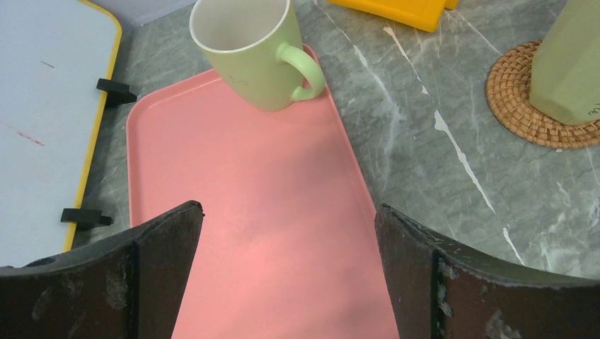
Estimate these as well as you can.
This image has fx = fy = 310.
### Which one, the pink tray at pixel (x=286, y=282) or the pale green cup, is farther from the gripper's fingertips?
pale green cup

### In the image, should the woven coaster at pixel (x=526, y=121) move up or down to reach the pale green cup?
up

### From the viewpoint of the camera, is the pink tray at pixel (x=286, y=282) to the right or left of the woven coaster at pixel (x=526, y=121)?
left

